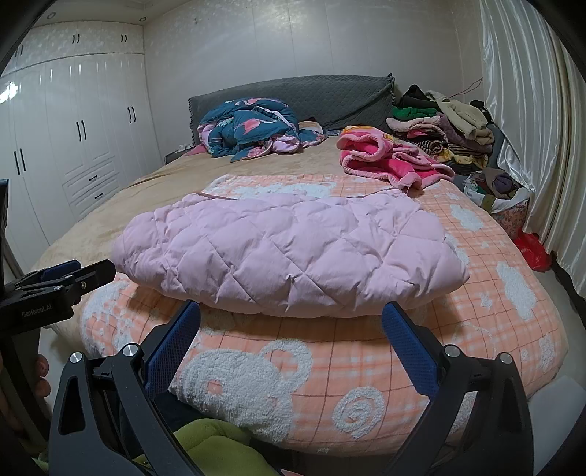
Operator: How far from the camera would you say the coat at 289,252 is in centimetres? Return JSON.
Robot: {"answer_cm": 28.8}
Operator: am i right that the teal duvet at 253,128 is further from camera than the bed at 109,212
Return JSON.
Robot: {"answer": true}
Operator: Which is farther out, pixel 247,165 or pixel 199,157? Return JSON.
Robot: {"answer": "pixel 199,157"}
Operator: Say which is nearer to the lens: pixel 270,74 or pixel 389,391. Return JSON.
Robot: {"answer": "pixel 389,391"}
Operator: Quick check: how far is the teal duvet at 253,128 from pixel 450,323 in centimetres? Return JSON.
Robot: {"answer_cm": 139.0}
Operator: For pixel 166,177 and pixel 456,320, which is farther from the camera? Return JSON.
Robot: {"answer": "pixel 166,177"}
